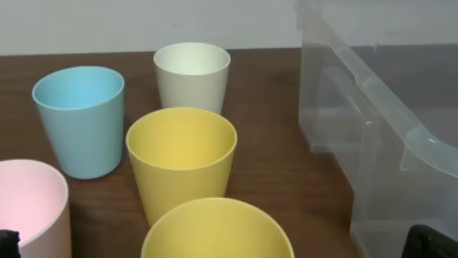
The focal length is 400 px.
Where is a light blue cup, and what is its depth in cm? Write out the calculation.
Location: (76, 95)
Endpoints: (77, 66), (77, 178)
Size in pixels = 178 - 66 = 112 px
True size ~ 10.0 cm
Depth = focal length * true size / size in pixels = 400 * 10.0 / 112 = 35.7 cm
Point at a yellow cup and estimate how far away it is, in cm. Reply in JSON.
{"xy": [181, 139], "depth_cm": 31.8}
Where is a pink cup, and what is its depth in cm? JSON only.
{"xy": [9, 194], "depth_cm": 25.8}
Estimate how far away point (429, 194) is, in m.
0.206
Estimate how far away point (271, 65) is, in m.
0.571
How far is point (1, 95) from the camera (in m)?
0.485
